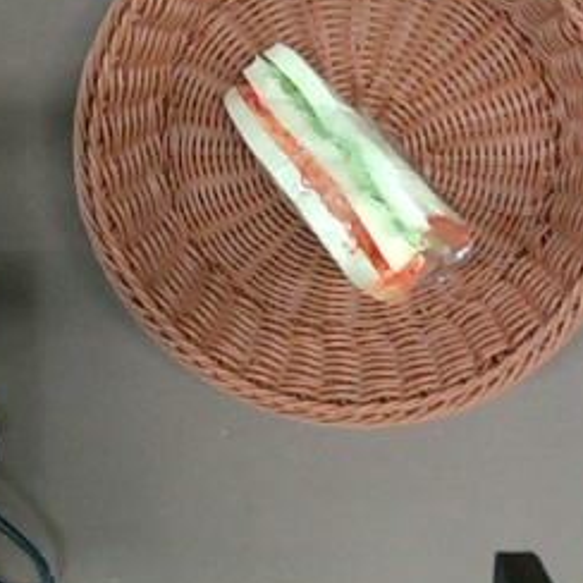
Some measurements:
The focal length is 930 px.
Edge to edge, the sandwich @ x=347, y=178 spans 5.4 cm.
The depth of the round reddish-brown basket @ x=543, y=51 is 48.9 cm.
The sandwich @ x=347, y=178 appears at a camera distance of 43.4 cm.
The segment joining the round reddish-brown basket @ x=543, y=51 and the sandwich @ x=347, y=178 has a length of 13.5 cm.
